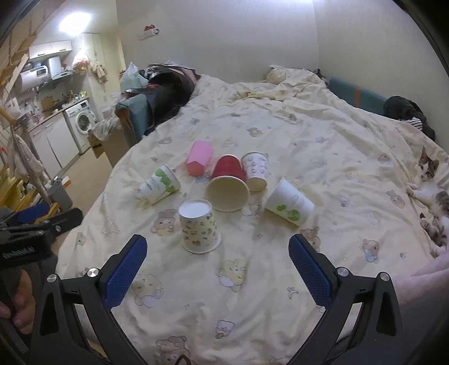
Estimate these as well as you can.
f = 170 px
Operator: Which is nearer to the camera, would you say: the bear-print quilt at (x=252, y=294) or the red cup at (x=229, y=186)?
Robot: The bear-print quilt.
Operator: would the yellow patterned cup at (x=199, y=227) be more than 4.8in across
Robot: No.
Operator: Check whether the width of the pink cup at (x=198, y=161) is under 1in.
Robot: No.
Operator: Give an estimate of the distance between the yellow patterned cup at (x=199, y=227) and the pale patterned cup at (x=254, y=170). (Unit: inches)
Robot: Around 7.3in.
